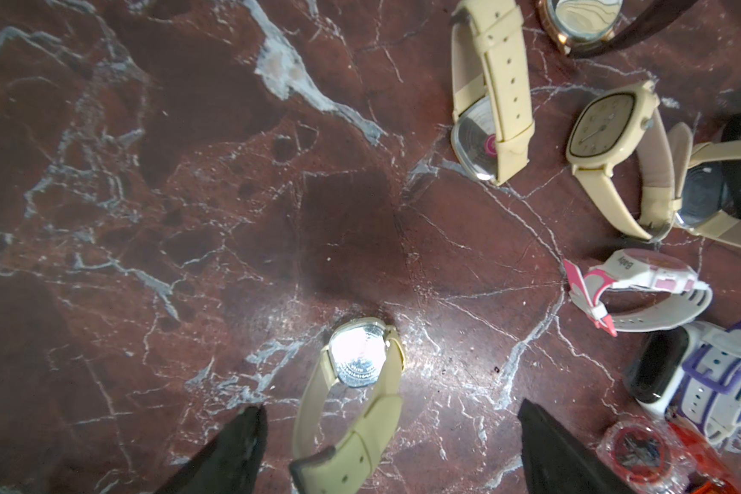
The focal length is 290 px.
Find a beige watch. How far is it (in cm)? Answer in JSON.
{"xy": [618, 125], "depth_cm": 12.8}
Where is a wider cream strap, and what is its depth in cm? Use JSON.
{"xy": [356, 461], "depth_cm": 8.7}
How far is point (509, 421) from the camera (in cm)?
17.3
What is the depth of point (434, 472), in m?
0.173
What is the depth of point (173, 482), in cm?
6.4
